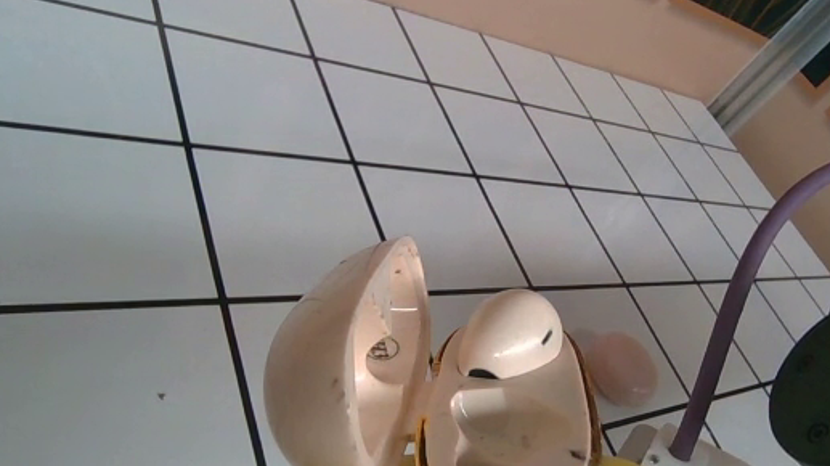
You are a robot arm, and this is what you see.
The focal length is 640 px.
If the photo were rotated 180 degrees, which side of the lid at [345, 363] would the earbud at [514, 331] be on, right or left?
Left.
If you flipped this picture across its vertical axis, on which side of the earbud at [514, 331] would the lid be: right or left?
Right.
